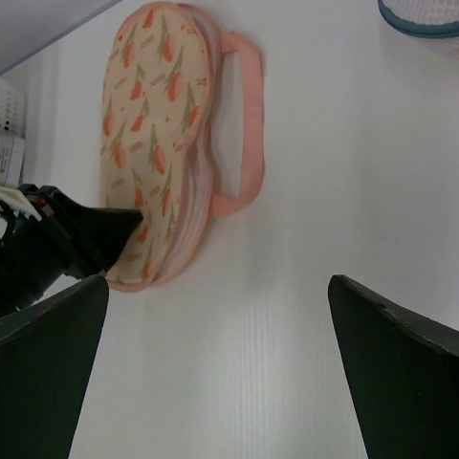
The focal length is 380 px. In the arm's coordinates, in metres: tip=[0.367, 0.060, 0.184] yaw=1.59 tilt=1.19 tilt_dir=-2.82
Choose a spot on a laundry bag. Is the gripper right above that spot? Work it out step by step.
Laundry bag: at (167, 53)
Where the gripper would land: (350, 298)
Error right in the image ≈ -0.156 m
Error up in the image ≈ 0.252 m
Image right, in the arm's axes = (cos(yaw), sin(yaw)) = (cos(1.59), sin(1.59)) = (-0.019, 1.000)
Image up, in the arm's axes = (-sin(yaw), cos(yaw)) = (-1.000, -0.019)
Move = error right × image right + error up × image up = -0.156 × (-0.019, 1.000) + 0.252 × (-1.000, -0.019) = (-0.249, -0.161) m
Target = tip + move = (0.367, 0.060) + (-0.249, -0.161) = (0.118, -0.101) m
Distance to move = √((-0.249)² + (-0.161)²) = 0.297 m
Lined up (within 0.02 m)? 0.297 ≥ 0.02, so no
